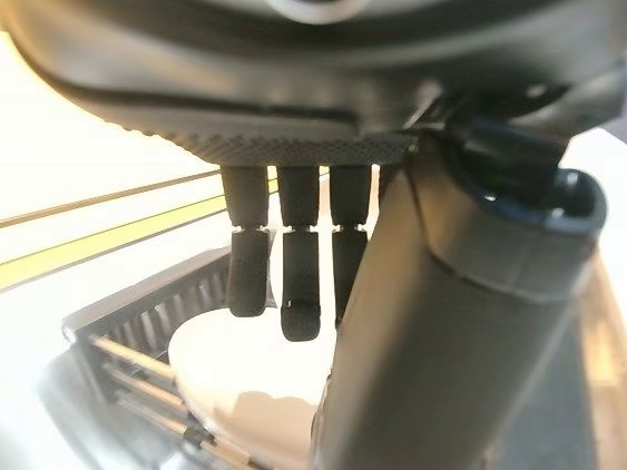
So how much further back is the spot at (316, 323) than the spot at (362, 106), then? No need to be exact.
67 millimeters
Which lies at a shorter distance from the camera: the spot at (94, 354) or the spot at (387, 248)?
the spot at (387, 248)
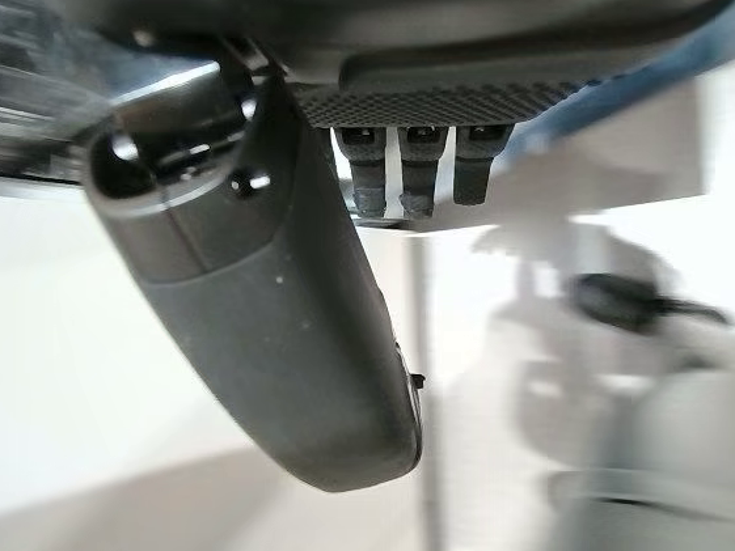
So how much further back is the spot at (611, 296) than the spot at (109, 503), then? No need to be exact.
303 millimeters
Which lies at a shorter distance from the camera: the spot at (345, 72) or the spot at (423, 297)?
the spot at (345, 72)
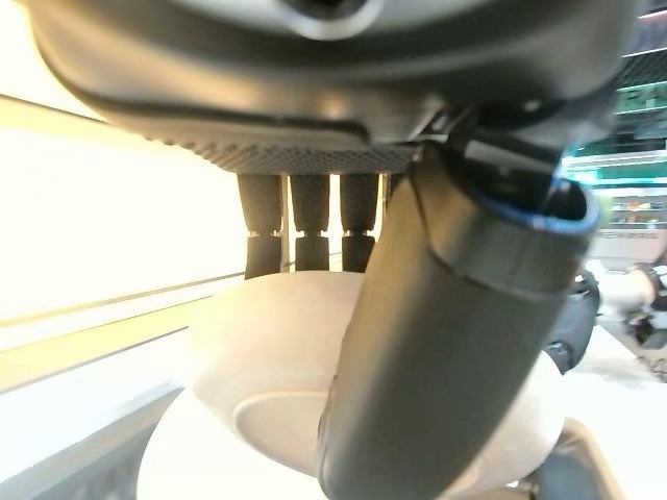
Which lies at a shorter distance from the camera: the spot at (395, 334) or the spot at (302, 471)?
the spot at (395, 334)
